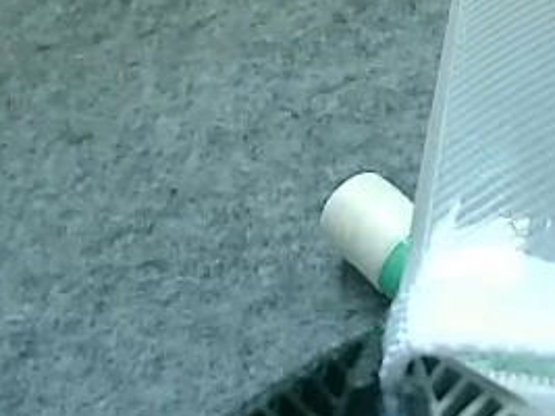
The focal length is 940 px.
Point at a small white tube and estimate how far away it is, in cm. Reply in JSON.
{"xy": [364, 219], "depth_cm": 20.5}
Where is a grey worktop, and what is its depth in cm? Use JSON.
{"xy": [21, 127], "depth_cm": 27.1}
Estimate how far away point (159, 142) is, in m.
0.256
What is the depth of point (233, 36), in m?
0.271
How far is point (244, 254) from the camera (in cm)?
23.1
